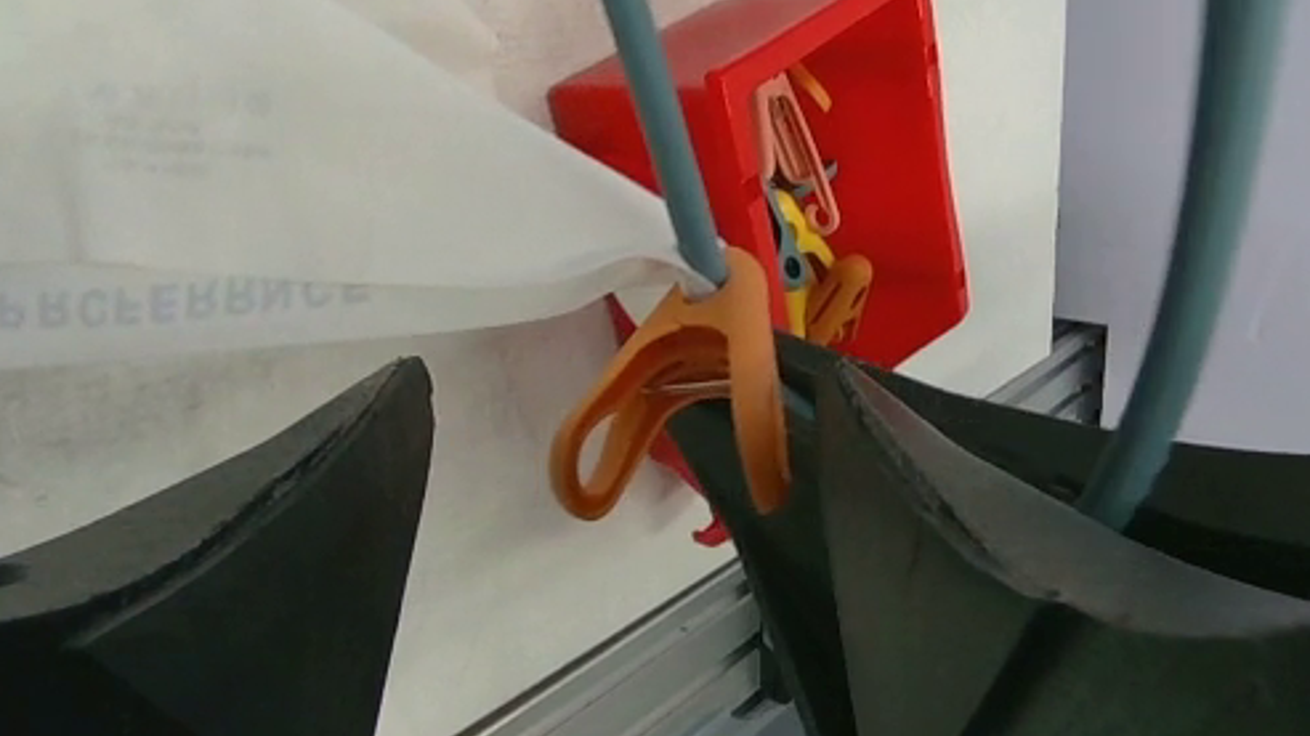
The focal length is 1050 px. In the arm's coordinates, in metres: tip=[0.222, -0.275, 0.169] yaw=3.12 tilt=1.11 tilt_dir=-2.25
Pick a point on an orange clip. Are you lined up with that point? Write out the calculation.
Orange clip: at (700, 349)
Going straight down, the gripper lands at: (154, 289)
Gap right in the picture ≈ 0.027 m
Gap up in the picture ≈ 0.001 m
Picture right, in the arm's axes = (cos(yaw), sin(yaw)) = (cos(3.12), sin(3.12)) = (-1.000, 0.022)
Picture up, in the arm's axes = (-sin(yaw), cos(yaw)) = (-0.022, -1.000)
Move = gap right × picture right + gap up × picture up = 0.027 × (-1.000, 0.022) + 0.001 × (-0.022, -1.000) = (-0.027, 0.000) m
Goal = tip + move = (0.222, -0.275) + (-0.027, 0.000) = (0.195, -0.275) m
Distance to move = √((-0.027)² + 0.000²) = 0.027 m
Lined up (within 0.02 m)? 0.027 ≥ 0.02, so no
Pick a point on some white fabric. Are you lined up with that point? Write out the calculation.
White fabric: at (155, 96)
Going straight down, the gripper lands at: (154, 289)
Gap right in the picture ≈ 0.001 m
Gap up in the picture ≈ 0.045 m
Picture right, in the arm's axes = (cos(yaw), sin(yaw)) = (cos(3.12), sin(3.12)) = (-1.000, 0.022)
Picture up, in the arm's axes = (-sin(yaw), cos(yaw)) = (-0.022, -1.000)
Move = gap right × picture right + gap up × picture up = 0.001 × (-1.000, 0.022) + 0.045 × (-0.022, -1.000) = (-0.002, -0.045) m
Goal = tip + move = (0.222, -0.275) + (-0.002, -0.045) = (0.220, -0.320) m
Distance to move = √((-0.002)² + (-0.045)²) = 0.045 m
Lined up (within 0.02 m)? 0.045 ≥ 0.02, so no
